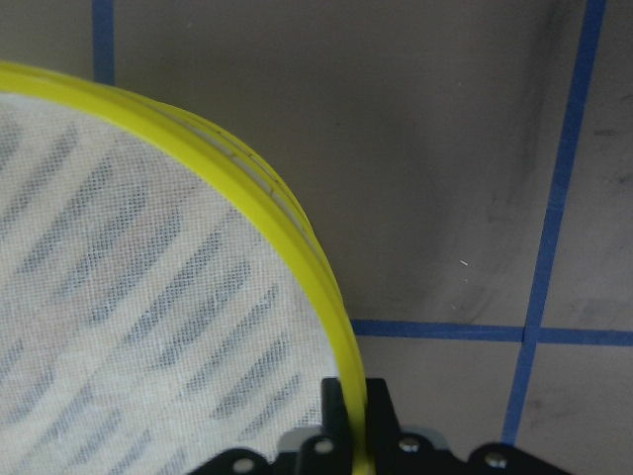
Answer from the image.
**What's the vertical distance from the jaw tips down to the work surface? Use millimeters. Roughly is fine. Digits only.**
102

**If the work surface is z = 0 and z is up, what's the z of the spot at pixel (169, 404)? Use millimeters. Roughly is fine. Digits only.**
82

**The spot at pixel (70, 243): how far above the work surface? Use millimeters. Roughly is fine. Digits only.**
80

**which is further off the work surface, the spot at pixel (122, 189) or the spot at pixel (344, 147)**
spot at pixel (122, 189)

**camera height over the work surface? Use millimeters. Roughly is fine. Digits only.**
241

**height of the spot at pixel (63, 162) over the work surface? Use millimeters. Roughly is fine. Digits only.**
82

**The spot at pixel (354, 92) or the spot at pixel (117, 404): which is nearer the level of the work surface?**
spot at pixel (354, 92)

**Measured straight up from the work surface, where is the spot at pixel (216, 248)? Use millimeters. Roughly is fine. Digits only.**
83

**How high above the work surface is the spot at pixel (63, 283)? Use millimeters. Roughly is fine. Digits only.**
80

